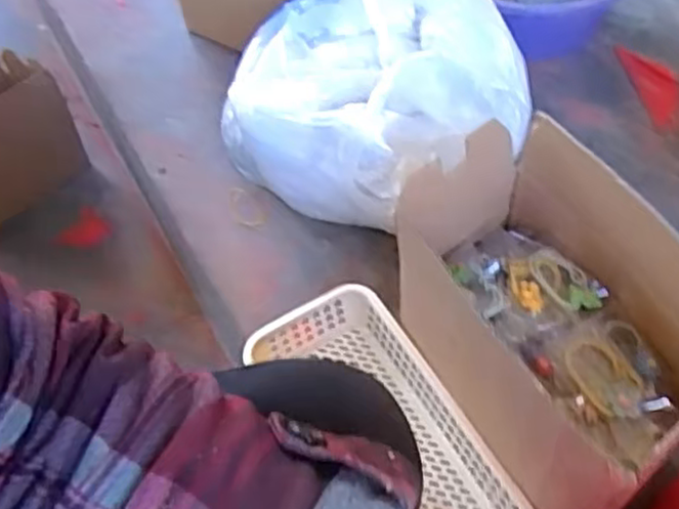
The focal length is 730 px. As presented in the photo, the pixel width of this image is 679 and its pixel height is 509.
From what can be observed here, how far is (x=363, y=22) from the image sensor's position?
769 millimetres

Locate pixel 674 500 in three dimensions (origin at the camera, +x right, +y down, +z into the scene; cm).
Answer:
(26.2, 18.9, 56.7)

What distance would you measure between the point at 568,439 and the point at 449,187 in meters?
0.207

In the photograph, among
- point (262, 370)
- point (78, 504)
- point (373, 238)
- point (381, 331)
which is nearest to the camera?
point (78, 504)

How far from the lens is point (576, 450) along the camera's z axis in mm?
412

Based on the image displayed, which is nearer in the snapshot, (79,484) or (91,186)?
(79,484)

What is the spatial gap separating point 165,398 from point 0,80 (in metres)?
0.872

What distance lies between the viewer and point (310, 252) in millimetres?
765

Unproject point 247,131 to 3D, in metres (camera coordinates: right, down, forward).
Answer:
(-0.088, -0.122, 0.707)

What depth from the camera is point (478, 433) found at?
586 mm

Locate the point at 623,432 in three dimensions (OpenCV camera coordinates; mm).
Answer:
(201, 124, 512)

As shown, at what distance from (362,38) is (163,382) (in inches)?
21.40

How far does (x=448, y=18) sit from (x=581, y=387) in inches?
15.39

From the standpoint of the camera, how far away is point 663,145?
31.16 inches

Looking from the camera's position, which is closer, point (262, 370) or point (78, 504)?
point (78, 504)

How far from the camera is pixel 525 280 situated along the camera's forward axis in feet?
1.885

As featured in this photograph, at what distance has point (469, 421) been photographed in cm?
59.1

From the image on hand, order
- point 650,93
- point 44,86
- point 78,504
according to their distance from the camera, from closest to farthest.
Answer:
point 78,504
point 650,93
point 44,86

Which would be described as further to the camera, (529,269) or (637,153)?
(637,153)

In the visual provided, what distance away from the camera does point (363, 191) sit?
0.670 metres

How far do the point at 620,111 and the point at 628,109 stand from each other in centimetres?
1.1

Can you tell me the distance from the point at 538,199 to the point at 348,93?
0.215 metres

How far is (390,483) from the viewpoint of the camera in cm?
29.0
